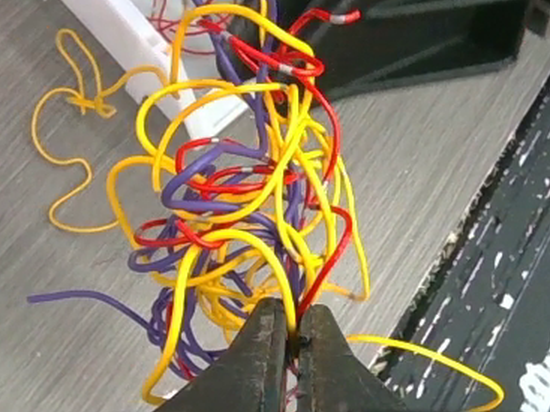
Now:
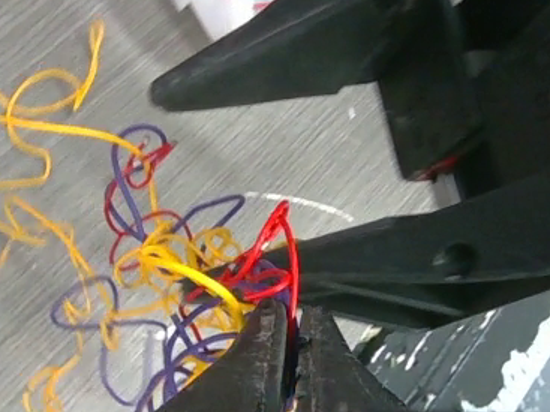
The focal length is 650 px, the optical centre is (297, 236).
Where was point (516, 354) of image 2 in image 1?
[532, 366]
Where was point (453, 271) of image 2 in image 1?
moved
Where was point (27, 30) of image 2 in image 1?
[6, 148]
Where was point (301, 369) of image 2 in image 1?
on the gripper
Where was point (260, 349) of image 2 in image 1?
on the gripper
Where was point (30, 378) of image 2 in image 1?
out of view
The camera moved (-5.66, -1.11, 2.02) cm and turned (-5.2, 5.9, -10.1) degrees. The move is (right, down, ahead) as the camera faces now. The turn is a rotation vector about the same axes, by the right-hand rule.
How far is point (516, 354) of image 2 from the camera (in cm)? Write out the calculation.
Same point in image 1: (532, 366)
Lens distortion: small
Corrected for the turn = (532, 366) rotated by (5.2, -5.9, 10.1) degrees = (436, 334)
Disparity in x = 436 - 516 = -80 px
Pixels from centre = 436 - 297 = 139 px
Depth = (focal length * move right - pixels from centre * move ahead) / disparity = (650 * (-5.66) - 139 * 2.02) / (-80) = (-3679 - 280.78) / (-80) = -3959.78 / (-80) = 49.5 cm
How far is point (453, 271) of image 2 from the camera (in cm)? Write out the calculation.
Same point in image 1: it moved, so can't triangulate
Depth by eye ~ 14.8 cm
